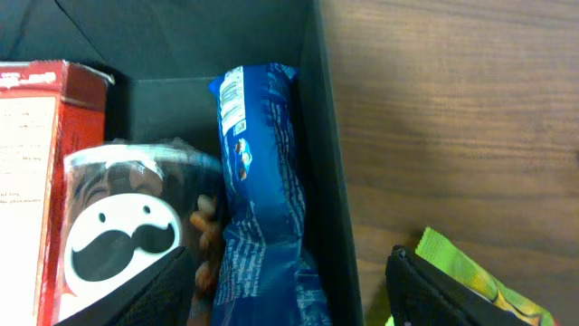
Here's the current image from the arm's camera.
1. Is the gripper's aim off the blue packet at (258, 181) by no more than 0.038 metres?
Yes
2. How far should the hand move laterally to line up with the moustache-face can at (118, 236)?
0.060 metres left
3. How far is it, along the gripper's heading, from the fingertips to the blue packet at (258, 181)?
0.036 metres
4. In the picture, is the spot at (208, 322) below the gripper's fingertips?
Yes
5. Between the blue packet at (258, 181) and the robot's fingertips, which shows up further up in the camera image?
The blue packet at (258, 181)
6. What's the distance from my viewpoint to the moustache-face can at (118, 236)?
0.104 metres
